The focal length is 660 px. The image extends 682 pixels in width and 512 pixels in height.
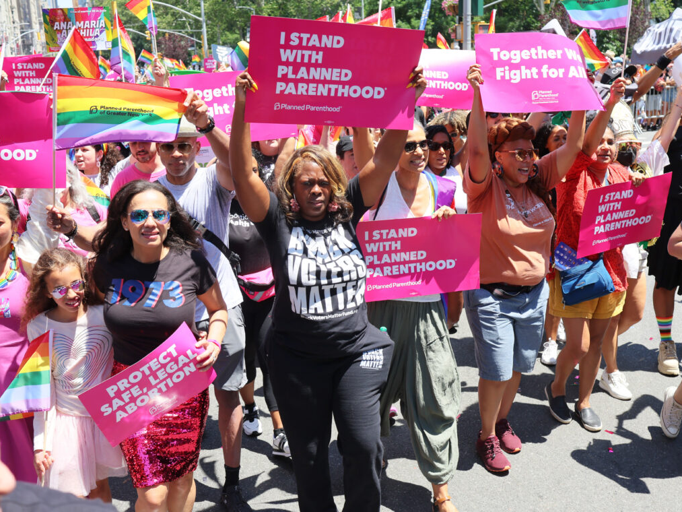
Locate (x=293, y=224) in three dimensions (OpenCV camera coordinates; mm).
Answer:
(-214, -145, 3019)

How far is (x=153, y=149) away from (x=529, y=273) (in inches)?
97.8

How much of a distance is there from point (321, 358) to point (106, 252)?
44.0 inches

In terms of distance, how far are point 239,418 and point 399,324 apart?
104 cm

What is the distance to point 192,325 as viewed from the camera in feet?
10.3

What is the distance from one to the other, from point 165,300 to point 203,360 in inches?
12.7

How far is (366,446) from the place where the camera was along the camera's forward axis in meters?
2.99

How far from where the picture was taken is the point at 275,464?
13.5 ft

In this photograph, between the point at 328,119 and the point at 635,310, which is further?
the point at 635,310

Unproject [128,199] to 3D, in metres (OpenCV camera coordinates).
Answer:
(-0.97, -0.26, 3.05)

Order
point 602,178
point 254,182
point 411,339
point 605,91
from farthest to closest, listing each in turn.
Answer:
point 605,91 → point 602,178 → point 411,339 → point 254,182

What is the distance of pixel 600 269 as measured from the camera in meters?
4.37

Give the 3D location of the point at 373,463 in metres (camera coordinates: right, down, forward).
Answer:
(0.15, 0.95, 3.04)

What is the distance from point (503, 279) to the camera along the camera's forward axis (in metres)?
3.83

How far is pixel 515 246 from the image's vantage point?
3.80 m

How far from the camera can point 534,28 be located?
36150mm

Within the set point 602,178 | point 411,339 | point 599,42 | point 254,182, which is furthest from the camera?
point 599,42

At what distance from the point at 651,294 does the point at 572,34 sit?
92.3 ft

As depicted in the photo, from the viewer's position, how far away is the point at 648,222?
15.1 ft

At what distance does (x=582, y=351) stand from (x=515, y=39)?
2.05 m

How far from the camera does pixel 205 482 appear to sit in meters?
3.95

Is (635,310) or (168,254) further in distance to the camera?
(635,310)

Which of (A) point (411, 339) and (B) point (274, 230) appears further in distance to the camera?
(A) point (411, 339)
